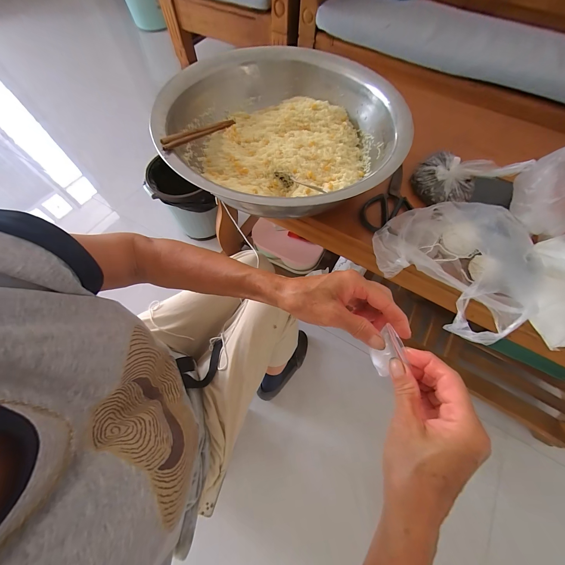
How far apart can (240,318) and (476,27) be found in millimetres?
1347

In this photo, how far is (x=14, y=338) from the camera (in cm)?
16.5

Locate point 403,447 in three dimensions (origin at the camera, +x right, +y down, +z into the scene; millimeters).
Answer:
(88, 120, 175)

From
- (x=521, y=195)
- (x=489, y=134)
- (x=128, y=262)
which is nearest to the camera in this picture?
(x=128, y=262)

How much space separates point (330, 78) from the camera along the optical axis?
0.479 m

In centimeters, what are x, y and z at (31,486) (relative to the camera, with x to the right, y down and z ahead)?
(-14.5, 11.8, 13.9)

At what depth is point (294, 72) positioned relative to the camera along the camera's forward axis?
493 mm

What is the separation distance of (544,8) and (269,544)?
6.695 feet

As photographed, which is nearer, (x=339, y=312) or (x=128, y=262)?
(x=339, y=312)

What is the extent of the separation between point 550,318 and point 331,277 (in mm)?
375

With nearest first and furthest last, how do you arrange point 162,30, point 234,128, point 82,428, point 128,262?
point 82,428 → point 128,262 → point 234,128 → point 162,30

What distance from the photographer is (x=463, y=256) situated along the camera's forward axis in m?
0.404

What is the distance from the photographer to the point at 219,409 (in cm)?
38.1

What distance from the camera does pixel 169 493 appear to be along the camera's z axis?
20.5 centimetres

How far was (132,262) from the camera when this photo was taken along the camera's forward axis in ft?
0.913

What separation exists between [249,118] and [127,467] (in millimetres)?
601

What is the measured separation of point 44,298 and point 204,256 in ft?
0.443

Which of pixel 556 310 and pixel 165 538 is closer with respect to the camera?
pixel 165 538

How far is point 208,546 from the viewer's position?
584 millimetres

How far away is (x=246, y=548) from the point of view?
1.922ft

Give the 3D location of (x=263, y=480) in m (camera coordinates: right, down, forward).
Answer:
(-0.053, 0.551, 0.668)

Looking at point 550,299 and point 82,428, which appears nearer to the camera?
point 82,428

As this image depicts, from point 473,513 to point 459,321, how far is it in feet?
1.788
